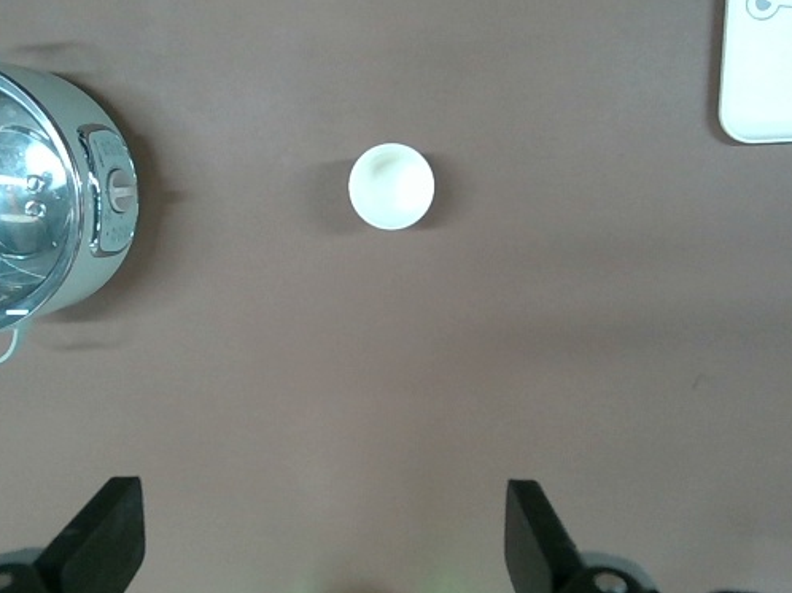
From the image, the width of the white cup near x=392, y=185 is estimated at three inches.
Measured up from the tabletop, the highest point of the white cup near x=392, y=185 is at three inches.
